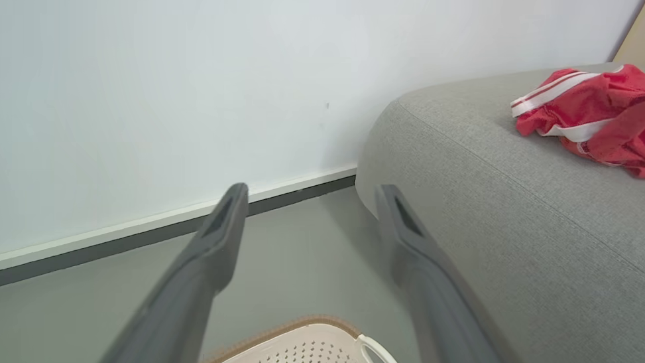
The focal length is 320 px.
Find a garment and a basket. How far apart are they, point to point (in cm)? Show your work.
Garment: pixel (608, 111), depth ~ 37.1 cm
Basket: pixel (307, 360), depth ~ 45.3 cm
Difference in the image plane ~ 49.8 cm
Depth difference = 45.3 - 37.1 = 8.2 cm
Distance = sqrt(difference in the image plane**2 + depth difference**2) = sqrt(49.8**2 + 8.2**2) = 50.5 cm
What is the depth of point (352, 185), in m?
0.854
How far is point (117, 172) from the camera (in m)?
0.541
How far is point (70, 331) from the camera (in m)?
0.500
